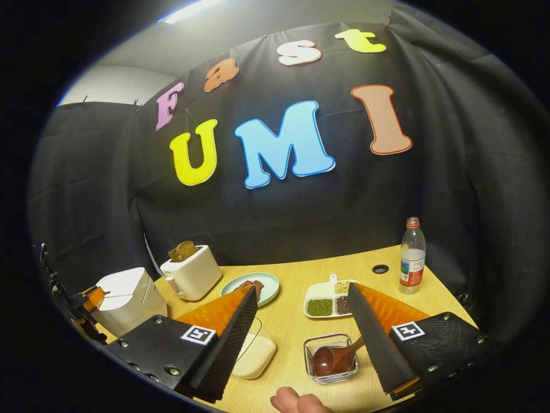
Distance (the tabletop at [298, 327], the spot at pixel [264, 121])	0.761 m
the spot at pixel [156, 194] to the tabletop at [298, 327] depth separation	0.566 m
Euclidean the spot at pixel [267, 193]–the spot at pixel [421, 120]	0.658 m
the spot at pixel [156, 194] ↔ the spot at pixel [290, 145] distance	0.821 m
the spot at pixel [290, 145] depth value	0.617 m
